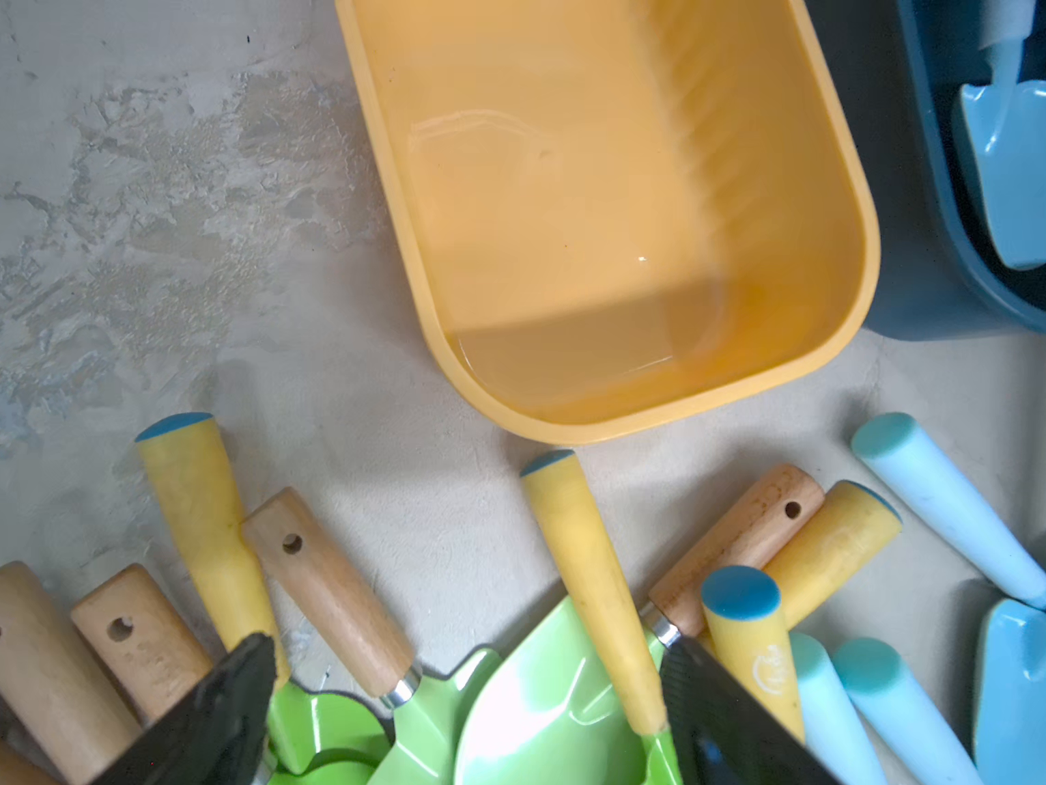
If one sentence says the wooden handle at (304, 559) is not left of centre and another says the wooden handle is not right of centre, which sentence is correct, the second or the first? the second
To tow the wooden handle closer to the centre of the photo, which side of it should the rope be tied to, right or left? right
